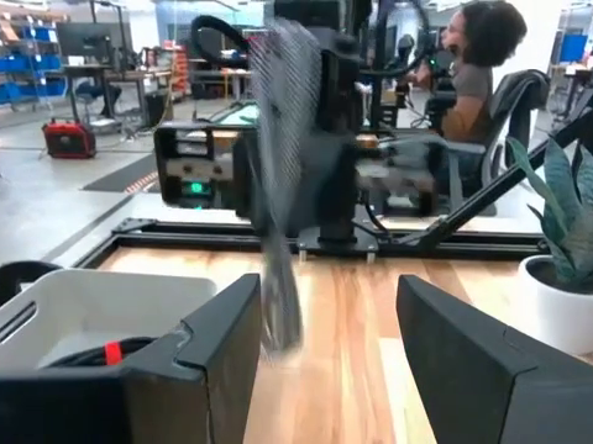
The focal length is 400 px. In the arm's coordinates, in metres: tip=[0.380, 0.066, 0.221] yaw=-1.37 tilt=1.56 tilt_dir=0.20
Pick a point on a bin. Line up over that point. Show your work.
Bin: at (78, 313)
Spot straight below the gripper: below the image
Gap right in the image ~ -0.259 m
Gap up in the image ~ 0.280 m
Image right, in the arm's axes = (cos(yaw), sin(yaw)) = (cos(-1.37), sin(-1.37)) = (0.199, -0.980)
Image up, in the arm's axes = (-sin(yaw), cos(yaw)) = (0.980, 0.199)
Move = gap right * image right + gap up * image up = -0.259 * (0.199, -0.980) + 0.280 * (0.980, 0.199) = (0.223, 0.310) m
New position = tip + move = (0.380, 0.066) + (0.223, 0.310) = (0.603, 0.376) m
Distance to move = sqrt(0.223**2 + 0.310**2) = 0.382 m
Lined up to begin with (within 0.02 m)? 0.382 >= 0.02, so no
